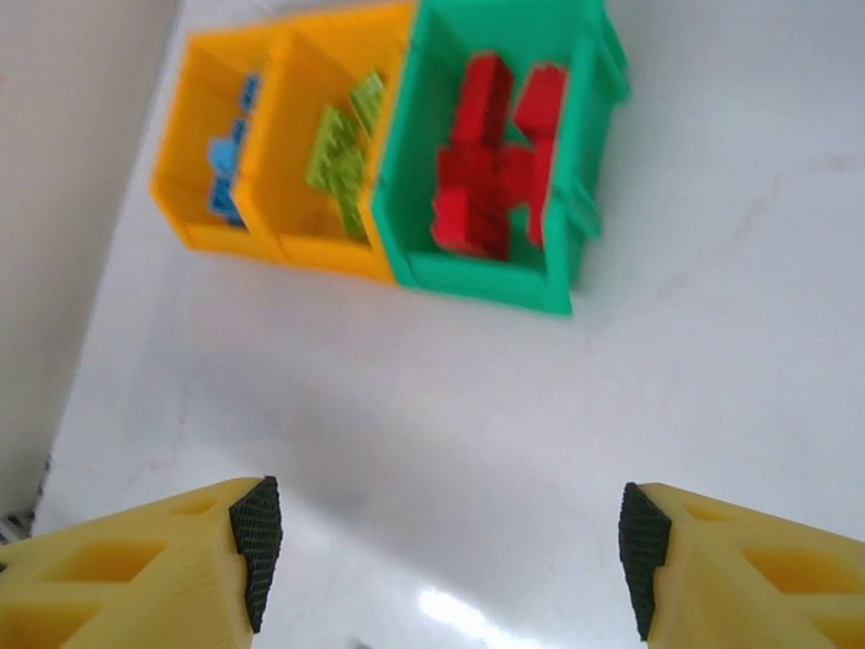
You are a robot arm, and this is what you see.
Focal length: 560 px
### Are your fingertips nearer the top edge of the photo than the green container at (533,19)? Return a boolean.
False

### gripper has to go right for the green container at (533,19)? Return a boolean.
True

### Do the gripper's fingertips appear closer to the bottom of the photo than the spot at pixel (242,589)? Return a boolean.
False

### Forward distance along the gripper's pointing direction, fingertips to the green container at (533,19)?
Approx. 29.9 centimetres

